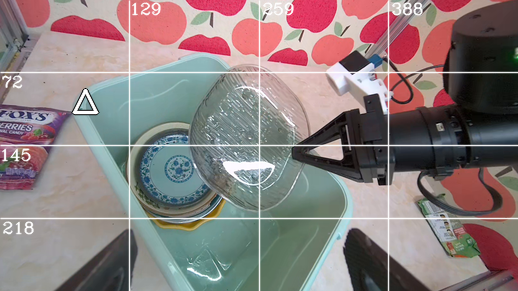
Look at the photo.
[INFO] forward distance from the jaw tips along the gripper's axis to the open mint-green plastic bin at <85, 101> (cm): 20
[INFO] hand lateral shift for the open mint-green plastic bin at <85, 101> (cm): 20 left
